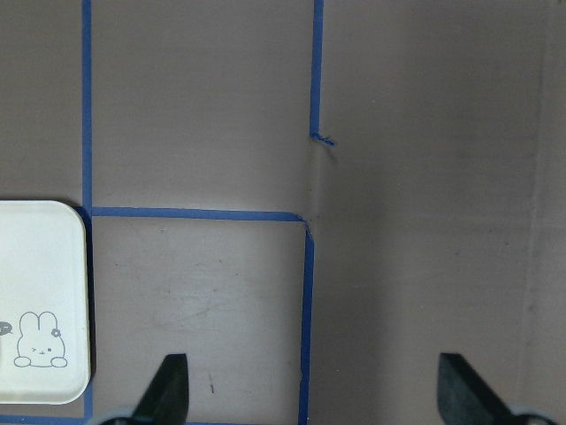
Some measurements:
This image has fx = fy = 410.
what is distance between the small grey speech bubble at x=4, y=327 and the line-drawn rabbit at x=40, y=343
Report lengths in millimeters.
42
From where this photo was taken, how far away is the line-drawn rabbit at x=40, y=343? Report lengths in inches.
17.7
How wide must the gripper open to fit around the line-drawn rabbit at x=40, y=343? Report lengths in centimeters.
4.8
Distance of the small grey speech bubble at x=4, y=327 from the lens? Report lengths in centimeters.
44.8
